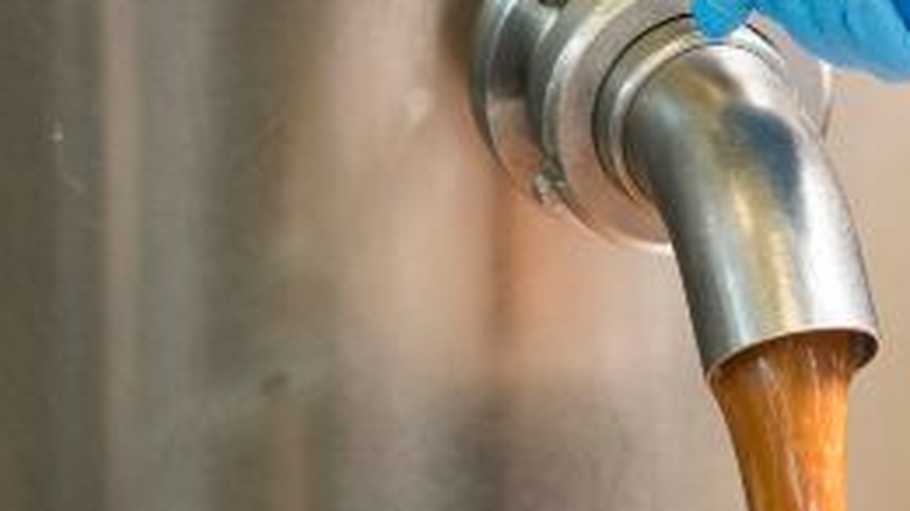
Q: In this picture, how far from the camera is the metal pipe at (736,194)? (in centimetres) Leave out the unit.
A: 98.1
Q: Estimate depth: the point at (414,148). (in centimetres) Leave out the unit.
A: 106.3
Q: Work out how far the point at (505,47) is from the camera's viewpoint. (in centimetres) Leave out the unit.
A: 104.7
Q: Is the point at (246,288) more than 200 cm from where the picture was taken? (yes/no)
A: No
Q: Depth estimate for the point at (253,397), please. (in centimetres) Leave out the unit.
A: 108.3
